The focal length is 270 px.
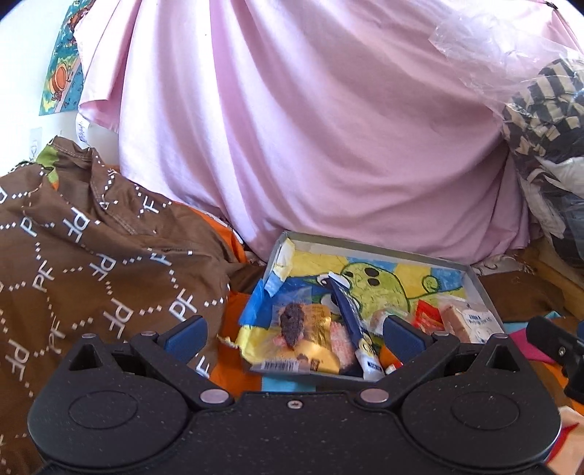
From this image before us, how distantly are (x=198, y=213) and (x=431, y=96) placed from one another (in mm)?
454

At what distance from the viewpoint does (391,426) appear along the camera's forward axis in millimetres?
49

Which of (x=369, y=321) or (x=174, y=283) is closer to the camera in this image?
(x=174, y=283)

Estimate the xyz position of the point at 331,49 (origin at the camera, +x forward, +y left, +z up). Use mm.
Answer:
(368, -62, 342)

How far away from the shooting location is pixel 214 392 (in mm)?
61

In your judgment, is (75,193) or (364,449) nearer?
(364,449)

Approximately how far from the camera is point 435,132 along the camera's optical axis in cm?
43.8

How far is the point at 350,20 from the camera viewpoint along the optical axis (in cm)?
34.9

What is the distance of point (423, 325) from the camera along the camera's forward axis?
0.317 meters

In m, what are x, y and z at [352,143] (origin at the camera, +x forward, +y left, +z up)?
(0.422, -0.094, 0.179)

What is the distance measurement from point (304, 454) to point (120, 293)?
255mm

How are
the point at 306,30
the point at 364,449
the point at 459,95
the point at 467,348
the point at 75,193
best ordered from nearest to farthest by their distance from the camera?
the point at 364,449
the point at 467,348
the point at 75,193
the point at 306,30
the point at 459,95

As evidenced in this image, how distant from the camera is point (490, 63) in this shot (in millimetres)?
289

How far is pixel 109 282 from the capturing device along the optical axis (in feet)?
0.770

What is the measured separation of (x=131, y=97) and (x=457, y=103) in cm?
59.4

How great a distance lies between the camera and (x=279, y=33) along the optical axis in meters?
0.351

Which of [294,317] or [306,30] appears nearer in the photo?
[294,317]

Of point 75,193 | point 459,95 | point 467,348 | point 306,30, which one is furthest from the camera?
point 459,95

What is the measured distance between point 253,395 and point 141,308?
0.218 metres

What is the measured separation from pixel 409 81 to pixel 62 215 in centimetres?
54.3

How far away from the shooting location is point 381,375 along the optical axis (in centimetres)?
25.0

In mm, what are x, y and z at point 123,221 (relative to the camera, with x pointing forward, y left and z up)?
(266, 195, 34)

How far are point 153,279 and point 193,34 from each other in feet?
1.286
